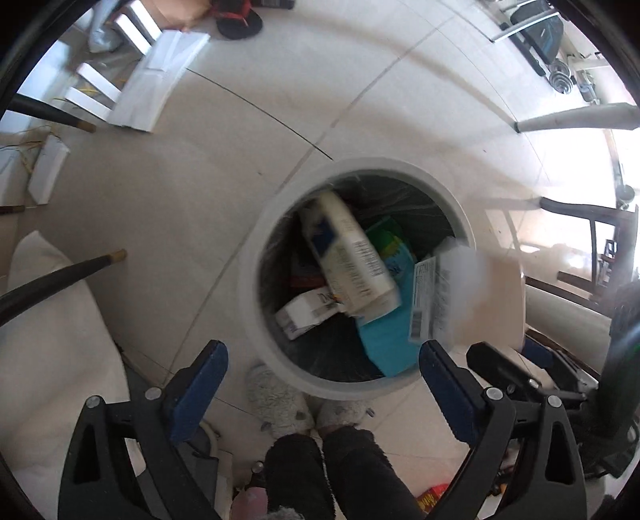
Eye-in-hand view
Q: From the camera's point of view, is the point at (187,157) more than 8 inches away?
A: Yes.
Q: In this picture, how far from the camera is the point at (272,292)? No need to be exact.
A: Approximately 0.26 metres.
